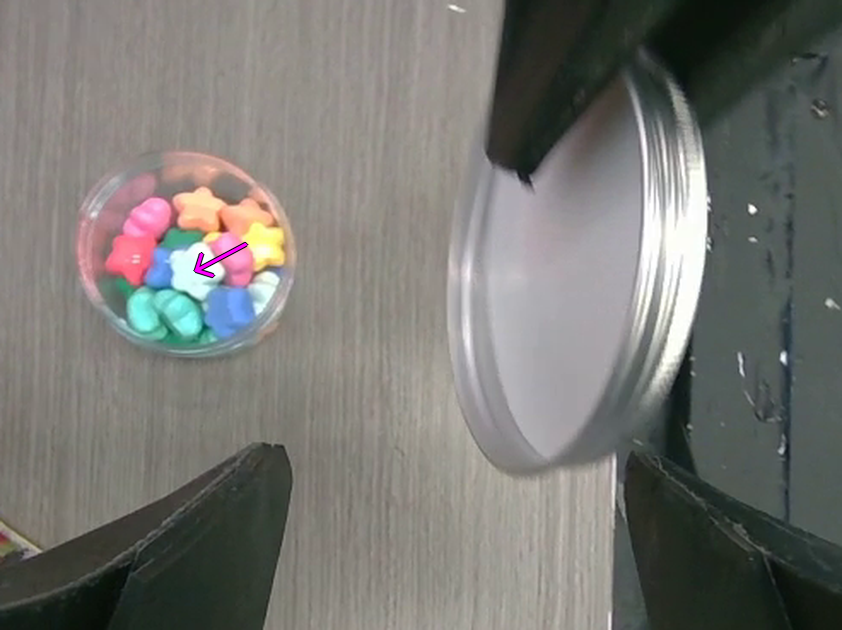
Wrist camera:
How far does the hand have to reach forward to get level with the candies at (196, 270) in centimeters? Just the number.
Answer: 13.1
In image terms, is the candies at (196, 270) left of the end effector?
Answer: Yes.
